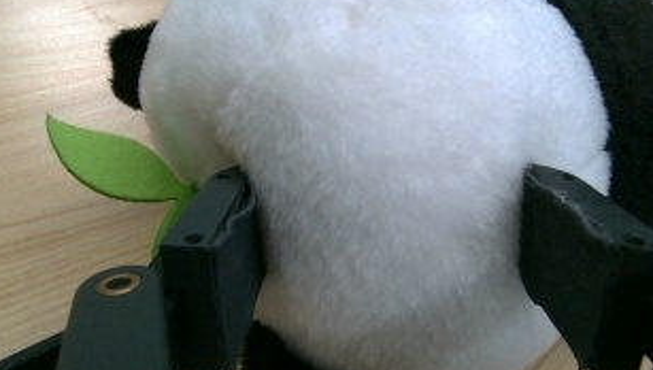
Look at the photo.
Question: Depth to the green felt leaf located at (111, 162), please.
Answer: 7.1 inches

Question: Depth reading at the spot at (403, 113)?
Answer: 3.8 inches

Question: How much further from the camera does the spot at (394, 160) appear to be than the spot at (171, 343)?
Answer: 0.9 inches

